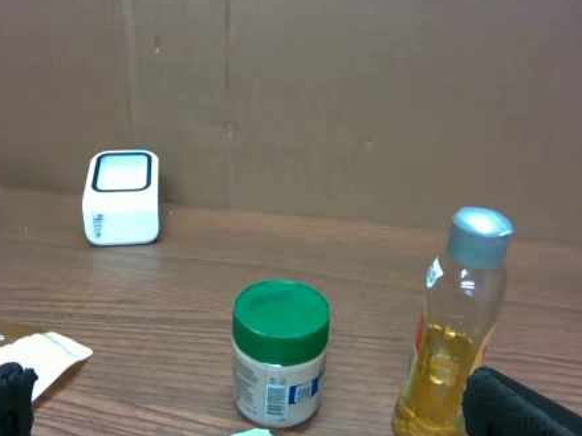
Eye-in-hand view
**Question:** Looking at the image, does the jar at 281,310 sit to the right of the end effector?
**Answer:** Yes.

**Question:** my fingertips and the barcode at 276,391: how far apart? Report lengths in inches.
**Answer:** 7.8 inches.

**Question:** What depth does the camera see the jar at? Report lengths in inches.
**Answer:** 11.2 inches.

